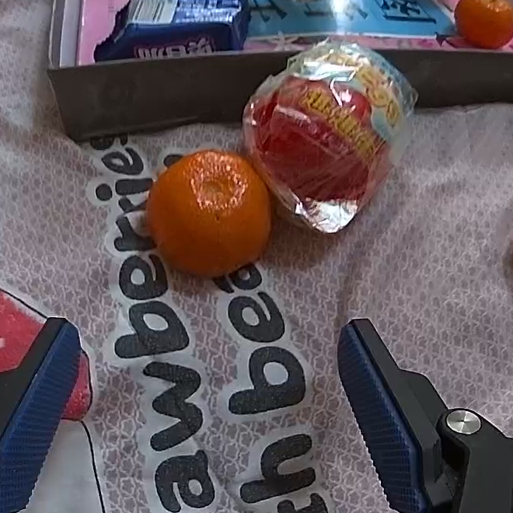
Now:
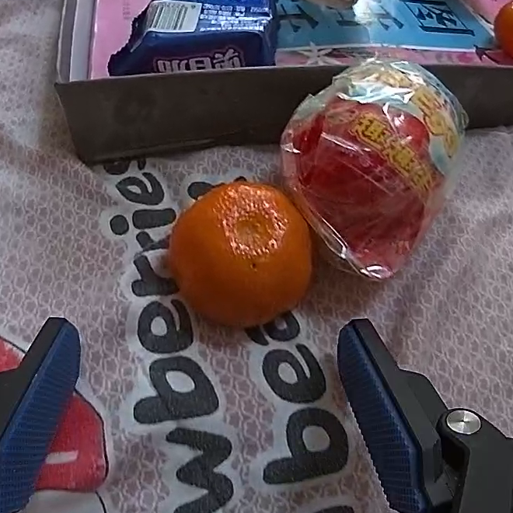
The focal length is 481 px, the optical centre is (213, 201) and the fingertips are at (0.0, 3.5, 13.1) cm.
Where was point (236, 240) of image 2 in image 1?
[202, 196]
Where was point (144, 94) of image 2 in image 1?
[126, 79]
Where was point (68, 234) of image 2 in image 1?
[59, 201]
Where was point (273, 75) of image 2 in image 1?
[240, 59]
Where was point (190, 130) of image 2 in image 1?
[167, 111]
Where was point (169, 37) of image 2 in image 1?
[149, 28]
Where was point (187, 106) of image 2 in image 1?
[165, 89]
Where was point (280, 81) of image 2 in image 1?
[247, 65]
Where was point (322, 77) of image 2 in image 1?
[281, 60]
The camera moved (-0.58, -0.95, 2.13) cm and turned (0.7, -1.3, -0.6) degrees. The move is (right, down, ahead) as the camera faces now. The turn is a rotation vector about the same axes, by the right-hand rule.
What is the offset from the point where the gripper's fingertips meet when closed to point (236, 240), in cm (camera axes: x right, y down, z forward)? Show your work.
Match in image 1: (202, 196)
Lens distortion: small
Without the rotation = (202, 196) rotated by (-0.7, 1.3, 0.6) degrees = (213, 202)
Disparity in y = 202 - 240 = -38 px
Pixels from centre = 202 - 201 = 1 px
Depth = (focal length * move down - pixels from centre * move ahead) / disparity = (481 * (-0.95) - 1 * 2.13) / (-38) = (-456.95 - 2.13) / (-38) = -459.08 / (-38) = 12.1 cm
Right of the camera = (x - centre x) * depth / focal length = (236 - 213) * 12.1 / 481 = 0.6 cm
Down from the camera = (y - centre y) * depth / focal length = (240 - 201) * 12.1 / 481 = 1.0 cm
Offset = (right, down, depth) - fingertips = (0.6, 1.0, 12.1) - (0.0, 3.5, 13.1) = (0.6, -2.5, -1.0) cm
Between the fingers? no
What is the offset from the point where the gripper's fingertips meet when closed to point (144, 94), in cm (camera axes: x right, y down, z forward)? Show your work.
Match in image 1: (126, 79)
Lens distortion: too large to triangulate
Estimated depth ~ 15.7 cm
Right of the camera = (x - centre x) * depth / focal length = (144 - 213) * 15.7 / 481 = -2.3 cm
Down from the camera = (y - centre y) * depth / focal length = (94 - 201) * 15.7 / 481 = -3.5 cm
Offset = (right, down, depth) - fingertips = (-2.3, -3.5, 15.7) - (0.0, 3.5, 13.1) = (-2.3, -7.0, 2.6) cm
Between the fingers? no
